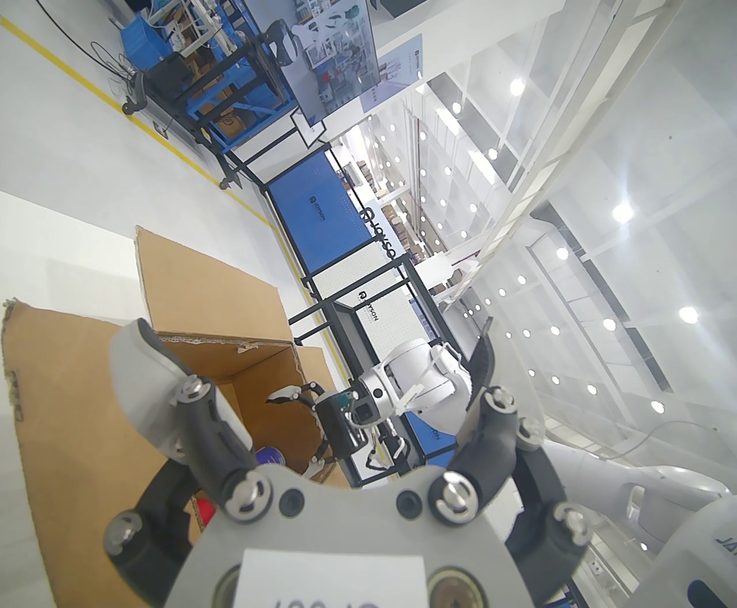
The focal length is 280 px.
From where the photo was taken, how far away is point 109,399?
0.18m

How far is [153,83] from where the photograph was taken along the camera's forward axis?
1.86 m

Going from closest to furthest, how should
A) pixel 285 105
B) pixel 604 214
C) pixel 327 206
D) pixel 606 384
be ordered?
pixel 285 105, pixel 327 206, pixel 604 214, pixel 606 384

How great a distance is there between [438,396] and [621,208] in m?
5.25

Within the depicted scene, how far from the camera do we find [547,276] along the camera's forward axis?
520.3 cm

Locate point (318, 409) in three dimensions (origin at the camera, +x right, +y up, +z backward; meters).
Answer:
(-0.040, -0.118, -0.321)

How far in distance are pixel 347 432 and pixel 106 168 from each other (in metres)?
1.86

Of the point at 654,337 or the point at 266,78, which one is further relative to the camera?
the point at 654,337

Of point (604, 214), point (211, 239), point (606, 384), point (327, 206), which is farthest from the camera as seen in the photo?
point (606, 384)

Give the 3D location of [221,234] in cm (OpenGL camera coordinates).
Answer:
(-102.4, 58.4, -214.5)

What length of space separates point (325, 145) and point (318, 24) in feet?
5.44

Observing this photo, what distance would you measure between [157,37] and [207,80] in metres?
0.62

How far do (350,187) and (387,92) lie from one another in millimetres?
1211

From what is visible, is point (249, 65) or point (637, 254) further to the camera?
point (637, 254)

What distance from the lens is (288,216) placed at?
139.49 inches

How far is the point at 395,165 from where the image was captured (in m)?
5.39

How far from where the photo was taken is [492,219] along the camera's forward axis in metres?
5.30

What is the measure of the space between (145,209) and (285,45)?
5.260 ft

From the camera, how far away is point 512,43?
339.0 centimetres

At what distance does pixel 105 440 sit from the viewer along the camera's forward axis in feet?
0.54

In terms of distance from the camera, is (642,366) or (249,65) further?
(642,366)

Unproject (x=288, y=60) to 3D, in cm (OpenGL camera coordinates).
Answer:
(-49.2, 190.8, -202.2)

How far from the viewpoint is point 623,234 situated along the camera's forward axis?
3.84m
